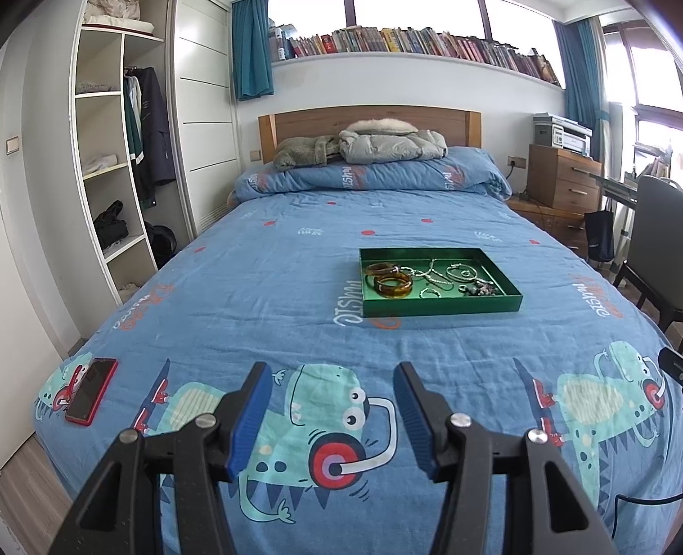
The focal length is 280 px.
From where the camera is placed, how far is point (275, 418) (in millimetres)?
299

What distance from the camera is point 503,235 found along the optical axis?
0.811 m

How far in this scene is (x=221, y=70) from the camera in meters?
1.441

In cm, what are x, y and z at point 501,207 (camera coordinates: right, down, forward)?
(78.3, -35.2, 116.7)

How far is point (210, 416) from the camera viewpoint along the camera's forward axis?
73 mm

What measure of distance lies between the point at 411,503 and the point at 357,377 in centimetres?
18.0

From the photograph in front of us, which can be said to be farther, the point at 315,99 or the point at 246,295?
the point at 315,99

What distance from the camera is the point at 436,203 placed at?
114.7cm

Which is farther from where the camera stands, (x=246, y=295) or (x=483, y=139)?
(x=483, y=139)

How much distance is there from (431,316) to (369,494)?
300mm

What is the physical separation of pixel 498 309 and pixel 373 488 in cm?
36.6

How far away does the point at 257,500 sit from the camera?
0.205 meters

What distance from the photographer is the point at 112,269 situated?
118.3 cm

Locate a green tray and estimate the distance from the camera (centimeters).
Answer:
(441, 307), 43.7 centimeters

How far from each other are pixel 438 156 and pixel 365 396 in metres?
1.426

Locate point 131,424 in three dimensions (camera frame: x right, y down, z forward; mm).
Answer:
(-303, 207, 269)

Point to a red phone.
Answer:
(92, 390)

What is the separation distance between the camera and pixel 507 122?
1.552 meters

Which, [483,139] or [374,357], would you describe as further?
[483,139]
